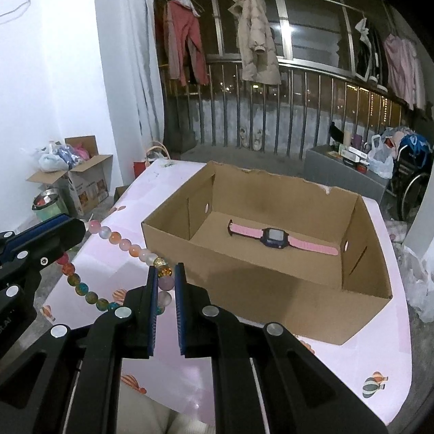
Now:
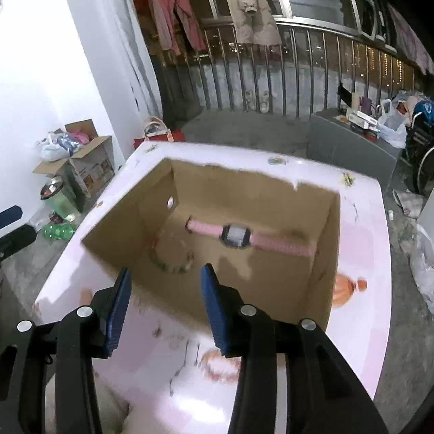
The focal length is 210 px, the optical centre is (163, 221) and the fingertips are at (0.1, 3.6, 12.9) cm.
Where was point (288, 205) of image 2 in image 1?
[318, 208]
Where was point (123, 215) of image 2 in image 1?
[176, 207]
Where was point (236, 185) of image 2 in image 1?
[275, 189]
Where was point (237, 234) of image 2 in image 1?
[277, 235]
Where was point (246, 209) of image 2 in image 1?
[280, 214]
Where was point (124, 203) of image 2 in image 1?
[179, 195]
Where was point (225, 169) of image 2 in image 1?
[269, 174]
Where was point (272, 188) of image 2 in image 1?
[307, 192]
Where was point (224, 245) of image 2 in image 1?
[265, 245]
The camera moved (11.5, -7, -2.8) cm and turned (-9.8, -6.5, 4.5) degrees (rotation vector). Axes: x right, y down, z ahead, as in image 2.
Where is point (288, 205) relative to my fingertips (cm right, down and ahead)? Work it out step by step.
Match in image 1: (318, 208)
Lens distortion: too large to triangulate
Depth by eye ≈ 29.2 cm
Right of the camera ≈ 19.9 cm
Down from the camera ≈ -2.6 cm
Offset = (right, down, depth) - fingertips = (19.9, -2.6, 29.2) - (0.1, 3.6, 12.9) = (19.8, -6.2, 16.3) cm
Between the fingers? no
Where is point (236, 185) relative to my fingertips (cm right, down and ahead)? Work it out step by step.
Match in image 1: (275, 189)
Lens distortion: too large to triangulate
Depth by eye ≈ 32.9 cm
Right of the camera ≈ 12.0 cm
Down from the camera ≈ -6.1 cm
Offset = (right, down, depth) - fingertips = (12.0, -6.1, 32.9) - (0.1, 3.6, 12.9) = (11.9, -9.7, 20.0) cm
Between the fingers? no
